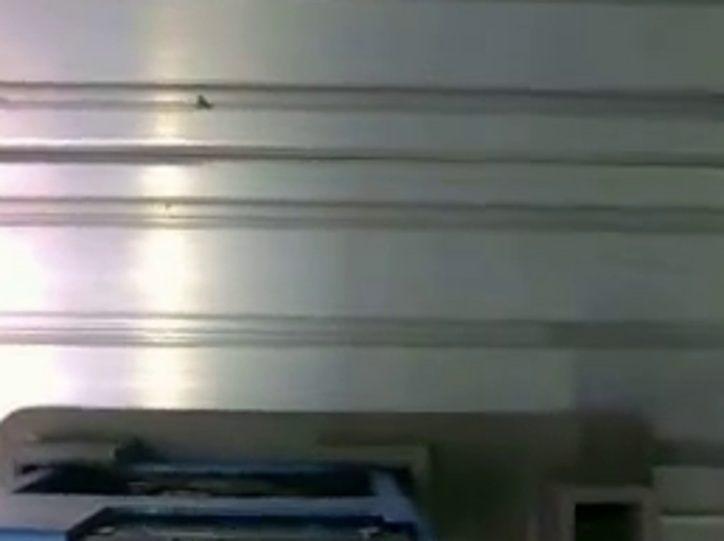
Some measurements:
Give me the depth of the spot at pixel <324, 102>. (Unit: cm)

38 cm

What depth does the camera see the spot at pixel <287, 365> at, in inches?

15 in

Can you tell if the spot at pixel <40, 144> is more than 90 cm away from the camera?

no

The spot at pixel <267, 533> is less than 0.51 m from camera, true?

yes

